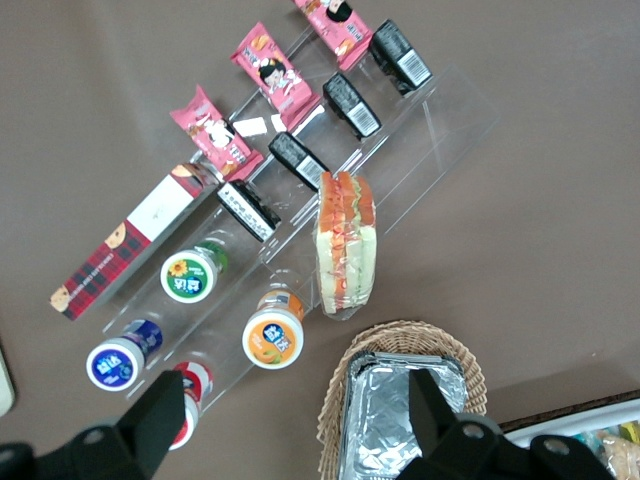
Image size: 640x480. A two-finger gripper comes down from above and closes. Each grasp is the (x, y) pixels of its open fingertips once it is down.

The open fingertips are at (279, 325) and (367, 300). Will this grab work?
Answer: No

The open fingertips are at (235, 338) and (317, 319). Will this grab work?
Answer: Yes

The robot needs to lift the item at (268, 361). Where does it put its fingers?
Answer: [[238, 318], [313, 338]]

